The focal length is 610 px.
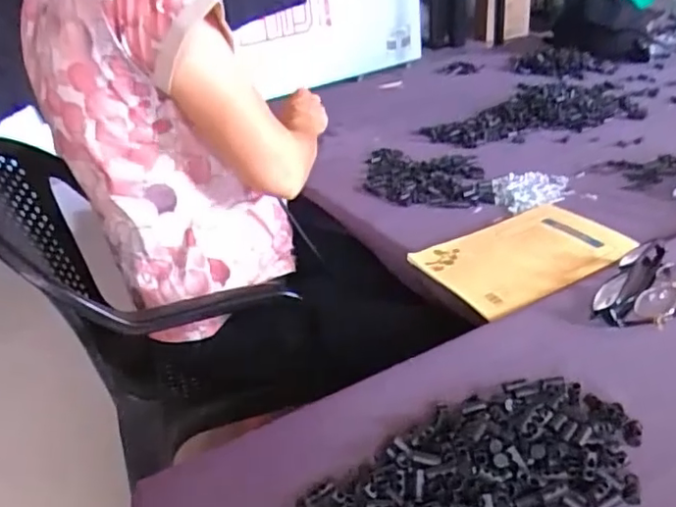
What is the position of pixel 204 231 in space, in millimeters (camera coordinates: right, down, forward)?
(-169, -27, 768)

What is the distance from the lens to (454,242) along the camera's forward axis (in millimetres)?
698

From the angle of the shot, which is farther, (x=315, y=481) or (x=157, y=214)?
(x=157, y=214)

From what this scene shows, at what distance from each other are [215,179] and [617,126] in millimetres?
689

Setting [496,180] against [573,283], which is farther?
[496,180]

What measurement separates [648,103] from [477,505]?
0.984 meters

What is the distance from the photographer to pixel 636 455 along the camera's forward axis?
0.405 meters

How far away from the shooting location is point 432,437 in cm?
40.6

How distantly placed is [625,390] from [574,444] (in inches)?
3.23

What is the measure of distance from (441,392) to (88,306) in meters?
0.383

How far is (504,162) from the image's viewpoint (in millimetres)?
924

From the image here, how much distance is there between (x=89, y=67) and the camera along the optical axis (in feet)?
2.245

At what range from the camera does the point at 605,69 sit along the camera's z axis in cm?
133.2

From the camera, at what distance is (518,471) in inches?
15.00

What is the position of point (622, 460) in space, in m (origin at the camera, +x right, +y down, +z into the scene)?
(0.188, 0.137, 0.397)

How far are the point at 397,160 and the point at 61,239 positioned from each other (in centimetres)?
51.9

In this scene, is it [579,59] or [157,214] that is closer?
[157,214]

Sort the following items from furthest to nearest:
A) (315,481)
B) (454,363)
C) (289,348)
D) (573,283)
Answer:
(289,348)
(573,283)
(454,363)
(315,481)

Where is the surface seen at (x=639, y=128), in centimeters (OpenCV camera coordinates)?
(50.2, -20.7, 102.4)

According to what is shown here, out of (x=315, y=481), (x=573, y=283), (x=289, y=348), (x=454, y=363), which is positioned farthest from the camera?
(x=289, y=348)

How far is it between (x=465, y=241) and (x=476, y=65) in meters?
0.919

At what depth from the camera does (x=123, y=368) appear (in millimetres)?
820

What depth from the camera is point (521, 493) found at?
37.1 centimetres
